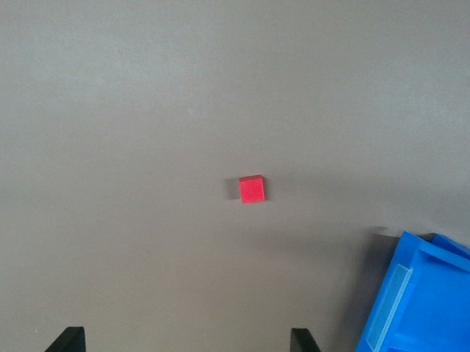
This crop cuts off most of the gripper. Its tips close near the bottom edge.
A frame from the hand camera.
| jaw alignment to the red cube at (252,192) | Right: 76 mm, up: 70 mm |
